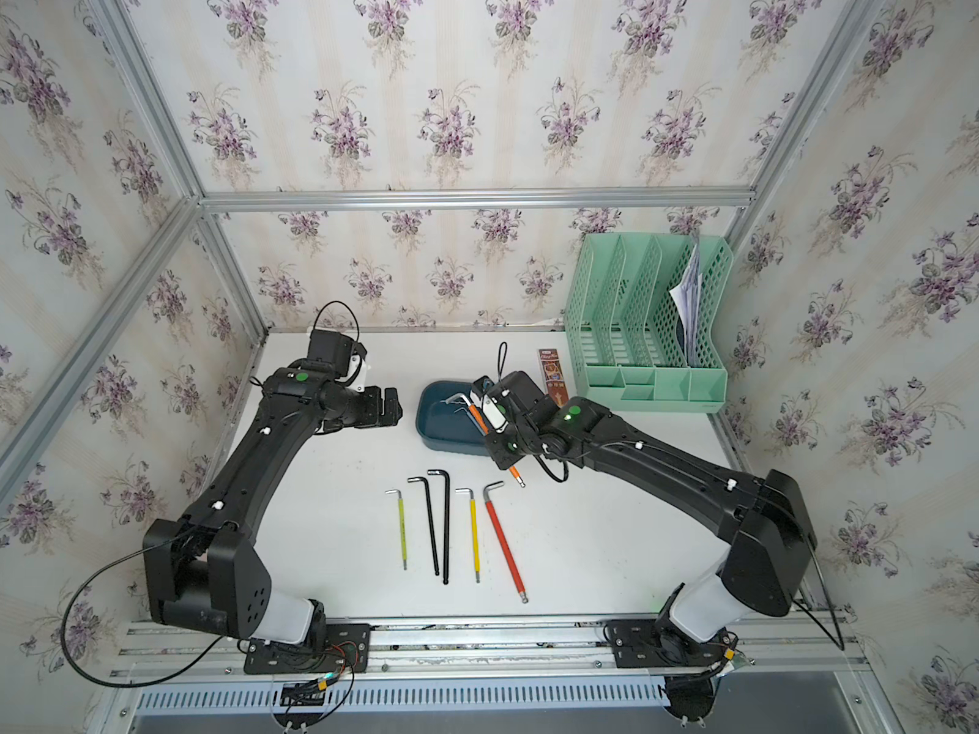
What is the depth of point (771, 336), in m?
0.977
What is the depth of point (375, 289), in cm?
118.1
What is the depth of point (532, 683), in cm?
71.8
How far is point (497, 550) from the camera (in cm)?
85.7
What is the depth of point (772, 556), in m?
0.417
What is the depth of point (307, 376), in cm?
57.9
